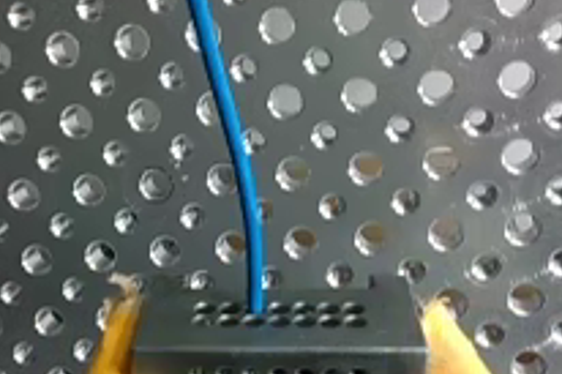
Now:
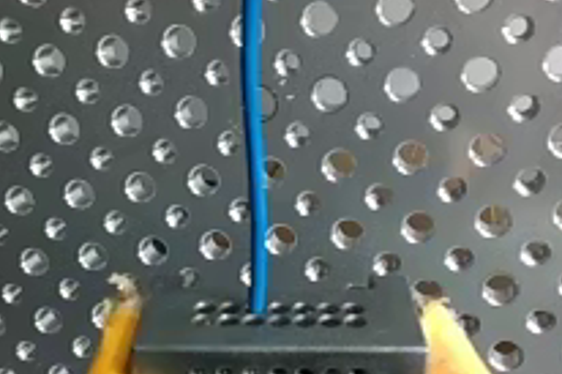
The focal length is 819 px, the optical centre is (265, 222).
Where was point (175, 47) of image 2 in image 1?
[128, 48]
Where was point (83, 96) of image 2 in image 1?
[30, 94]
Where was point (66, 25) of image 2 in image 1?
[14, 21]
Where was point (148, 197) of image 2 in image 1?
[97, 200]
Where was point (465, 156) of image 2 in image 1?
[419, 169]
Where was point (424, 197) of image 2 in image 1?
[377, 208]
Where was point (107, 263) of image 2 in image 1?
[52, 267]
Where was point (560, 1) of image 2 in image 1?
[517, 17]
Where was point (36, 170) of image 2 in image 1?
out of view
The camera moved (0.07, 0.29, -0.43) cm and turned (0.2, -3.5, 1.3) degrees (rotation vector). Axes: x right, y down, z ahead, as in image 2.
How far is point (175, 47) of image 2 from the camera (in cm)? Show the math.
In image 1: (128, 48)
Lens distortion: small
Corrected for the turn = (128, 48) rotated by (-0.2, 3.5, -1.3) degrees = (175, 55)
Shift in y = 55 − 47 = 8 px, too small to triangulate
Depth by eye ≈ 23.1 cm
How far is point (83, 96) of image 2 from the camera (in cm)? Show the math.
In image 1: (30, 94)
Lens distortion: small
Corrected for the turn = (30, 94) rotated by (-0.2, 3.5, -1.3) degrees = (81, 104)
Shift in y = 104 − 96 = 8 px, too small to triangulate
Depth by eye ≈ 24.1 cm
